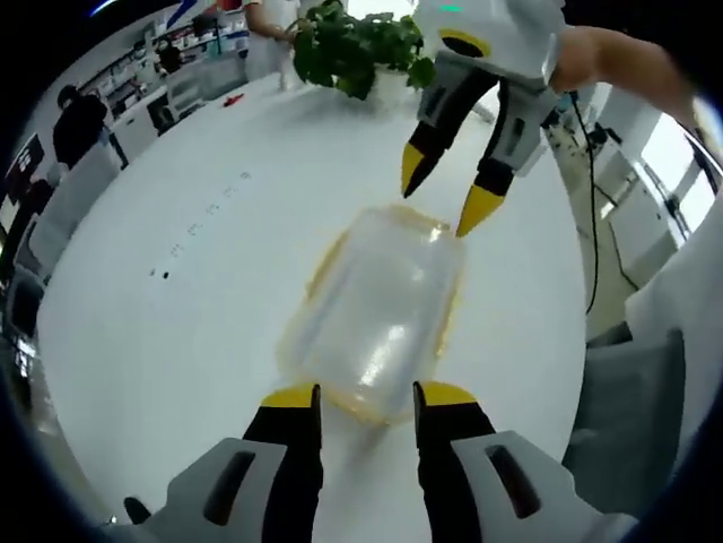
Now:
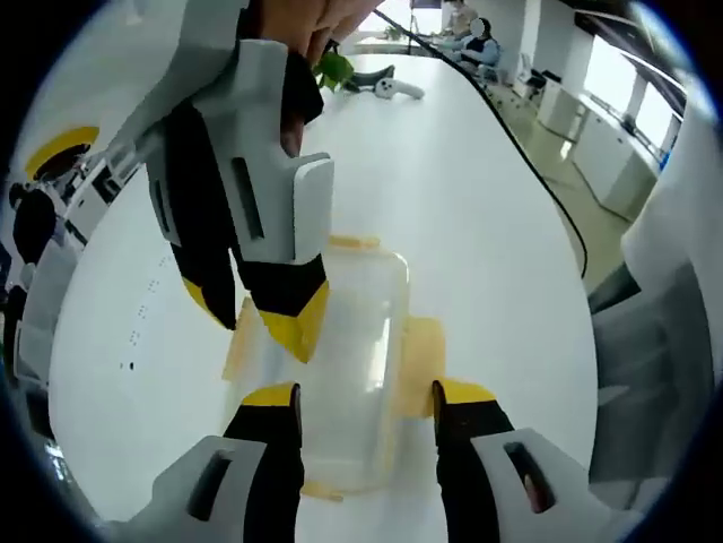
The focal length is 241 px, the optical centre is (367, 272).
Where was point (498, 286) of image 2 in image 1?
[521, 296]
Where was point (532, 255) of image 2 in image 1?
[553, 282]
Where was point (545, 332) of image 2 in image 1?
[548, 345]
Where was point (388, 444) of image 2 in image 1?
[407, 395]
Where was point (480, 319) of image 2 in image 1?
[502, 316]
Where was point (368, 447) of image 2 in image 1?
[391, 394]
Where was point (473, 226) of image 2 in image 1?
[513, 244]
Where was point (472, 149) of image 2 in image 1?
[526, 182]
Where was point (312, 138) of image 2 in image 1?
[392, 128]
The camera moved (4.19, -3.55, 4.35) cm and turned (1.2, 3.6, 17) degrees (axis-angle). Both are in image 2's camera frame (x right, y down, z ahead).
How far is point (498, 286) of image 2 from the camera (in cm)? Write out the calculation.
In image 1: (521, 296)
Lens distortion: too large to triangulate
Depth ≈ 23.2 cm
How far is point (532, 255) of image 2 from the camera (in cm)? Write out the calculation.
In image 1: (553, 282)
Lens distortion: too large to triangulate
Depth ≈ 25.1 cm
